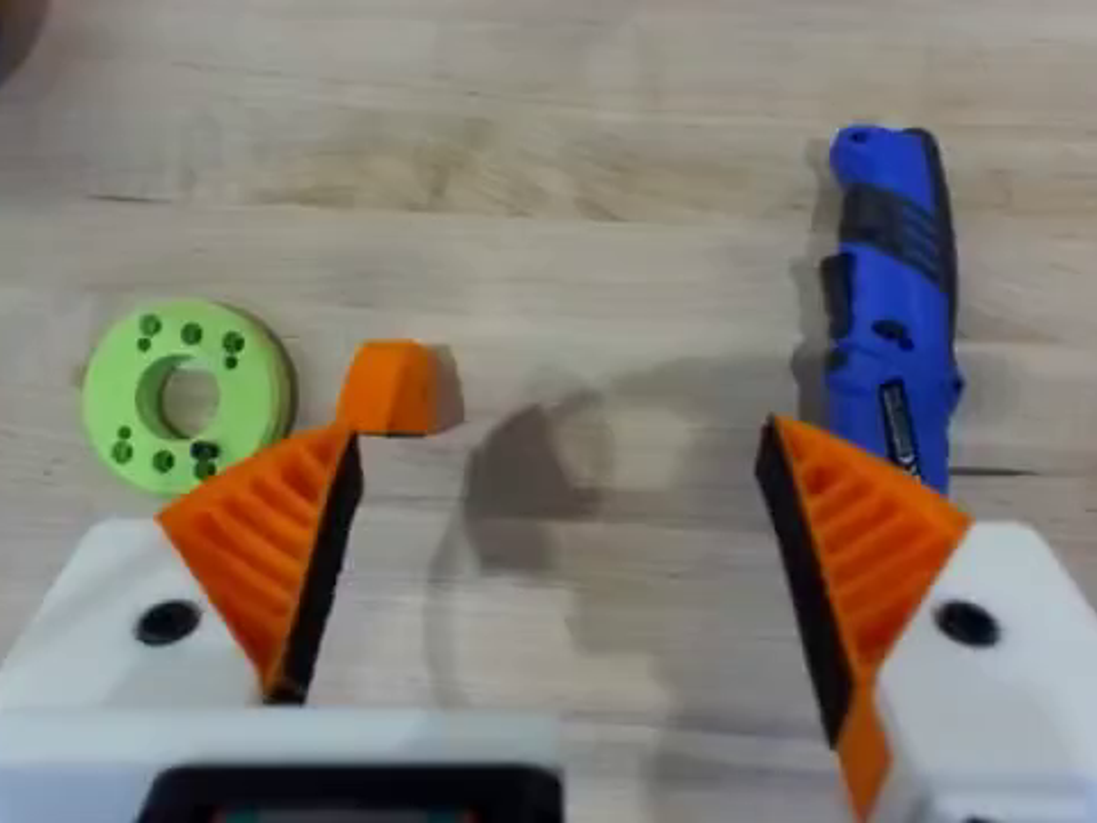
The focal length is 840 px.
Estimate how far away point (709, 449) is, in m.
0.375
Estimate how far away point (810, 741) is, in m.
0.367
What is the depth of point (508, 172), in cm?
38.7
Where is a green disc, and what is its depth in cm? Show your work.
Pixel: (188, 332)
Opposite edges: (92, 440), (271, 339)
Size in pixels = √((271 − 92)² + (440 − 339)²) = 206 px
Actual size ≈ 9.0 cm
Depth = focal length × actual size ÷ size in pixels = 840 × 9.0 ÷ 206 = 36.7 cm
